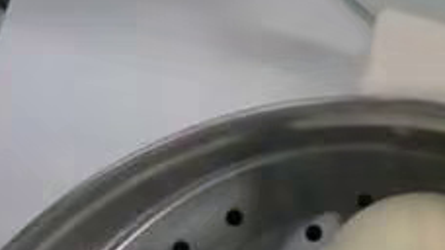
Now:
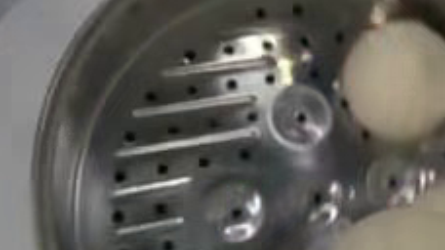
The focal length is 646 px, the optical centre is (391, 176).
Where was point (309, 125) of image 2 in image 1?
out of view
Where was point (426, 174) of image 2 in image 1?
out of view
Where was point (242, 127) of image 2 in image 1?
out of view
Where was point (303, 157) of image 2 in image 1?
out of view
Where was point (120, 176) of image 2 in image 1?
out of view
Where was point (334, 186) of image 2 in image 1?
out of view
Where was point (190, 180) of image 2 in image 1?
out of view
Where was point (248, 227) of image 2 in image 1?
out of view
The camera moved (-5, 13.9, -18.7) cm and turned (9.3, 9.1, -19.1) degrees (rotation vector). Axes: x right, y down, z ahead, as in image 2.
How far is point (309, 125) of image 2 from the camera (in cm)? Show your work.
Match in image 1: out of view, so can't triangulate
Depth by eye ≈ 42.0 cm
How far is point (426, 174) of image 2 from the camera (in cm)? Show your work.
Match in image 1: out of view, so can't triangulate
Depth by eye ≈ 43.5 cm
